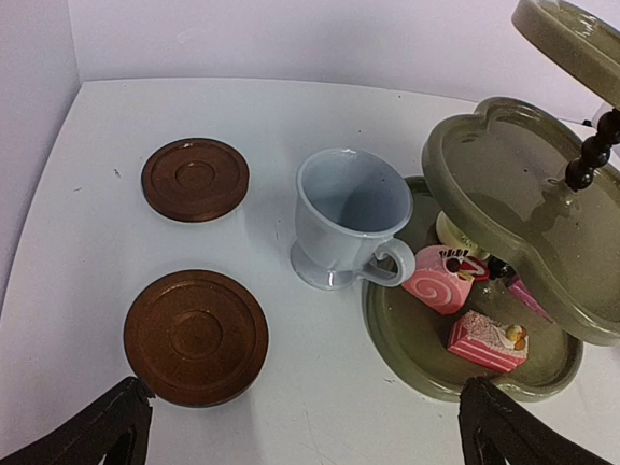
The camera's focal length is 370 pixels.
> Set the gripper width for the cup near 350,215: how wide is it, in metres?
0.082 m
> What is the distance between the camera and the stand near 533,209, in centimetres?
22.7 cm
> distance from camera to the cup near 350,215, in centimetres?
31.5 cm
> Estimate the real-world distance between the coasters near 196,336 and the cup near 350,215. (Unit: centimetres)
16.2 cm
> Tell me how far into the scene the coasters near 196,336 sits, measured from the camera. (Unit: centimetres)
25.5 cm
